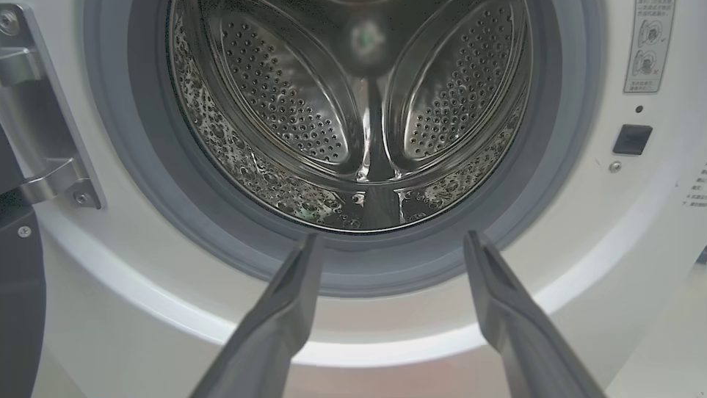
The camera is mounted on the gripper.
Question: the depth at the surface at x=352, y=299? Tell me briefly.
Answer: Its depth is about 33.7 centimetres.

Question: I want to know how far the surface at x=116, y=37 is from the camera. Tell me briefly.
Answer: 23.0 centimetres or so.

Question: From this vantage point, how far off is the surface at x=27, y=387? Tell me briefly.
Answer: Depth: 25.0 centimetres.

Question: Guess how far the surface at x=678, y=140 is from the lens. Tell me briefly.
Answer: Its depth is about 22.6 centimetres.

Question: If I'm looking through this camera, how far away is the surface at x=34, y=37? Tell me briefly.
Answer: Close to 22.9 centimetres.

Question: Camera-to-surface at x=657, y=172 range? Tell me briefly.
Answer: Close to 24.0 centimetres.

